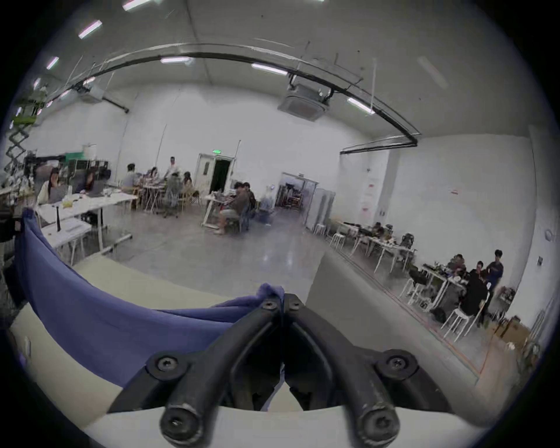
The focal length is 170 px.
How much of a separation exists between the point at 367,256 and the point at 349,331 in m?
5.181

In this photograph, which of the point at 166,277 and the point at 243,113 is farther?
the point at 243,113

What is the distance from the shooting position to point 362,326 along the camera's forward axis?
0.575m

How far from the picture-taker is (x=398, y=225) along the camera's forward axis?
5865 millimetres

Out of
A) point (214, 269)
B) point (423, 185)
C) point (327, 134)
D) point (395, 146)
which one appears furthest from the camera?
point (327, 134)

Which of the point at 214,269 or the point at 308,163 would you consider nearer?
the point at 214,269

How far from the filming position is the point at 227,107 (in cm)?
551.5

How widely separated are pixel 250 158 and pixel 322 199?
130.30 inches

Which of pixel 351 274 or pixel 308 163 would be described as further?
pixel 308 163

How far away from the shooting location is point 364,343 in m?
0.524

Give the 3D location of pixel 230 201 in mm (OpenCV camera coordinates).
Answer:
(-1225, -569, 3995)

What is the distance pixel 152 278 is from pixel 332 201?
20.335 feet

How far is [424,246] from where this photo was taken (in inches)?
174.73

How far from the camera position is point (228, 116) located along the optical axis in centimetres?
563.5

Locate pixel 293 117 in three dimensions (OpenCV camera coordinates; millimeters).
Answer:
(580, -4530, 6132)

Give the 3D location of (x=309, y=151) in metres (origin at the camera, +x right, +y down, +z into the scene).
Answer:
(1.291, -3.133, 6.641)

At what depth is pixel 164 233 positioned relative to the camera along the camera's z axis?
289.2cm

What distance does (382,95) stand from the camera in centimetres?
354.5

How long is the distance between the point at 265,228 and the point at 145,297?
4.678 m

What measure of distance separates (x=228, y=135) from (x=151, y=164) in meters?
3.618

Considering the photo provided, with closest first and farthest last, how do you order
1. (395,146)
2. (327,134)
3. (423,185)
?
(395,146) < (423,185) < (327,134)

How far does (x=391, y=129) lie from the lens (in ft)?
17.424

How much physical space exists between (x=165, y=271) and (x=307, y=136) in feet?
22.766
